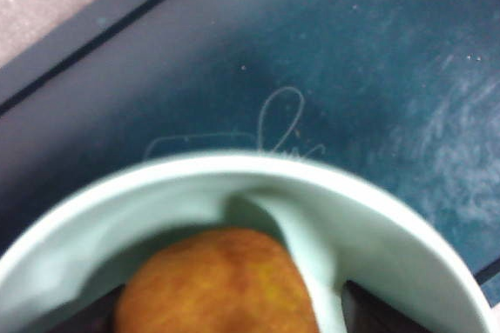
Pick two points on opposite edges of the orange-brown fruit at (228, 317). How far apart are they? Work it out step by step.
Real size: about 5.0 cm
Edge pixels: (115, 317), (315, 317)
Size in the image = 315 - 115 = 200 px
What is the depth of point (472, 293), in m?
0.087
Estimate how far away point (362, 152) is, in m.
0.141
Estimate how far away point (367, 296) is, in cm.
10.9
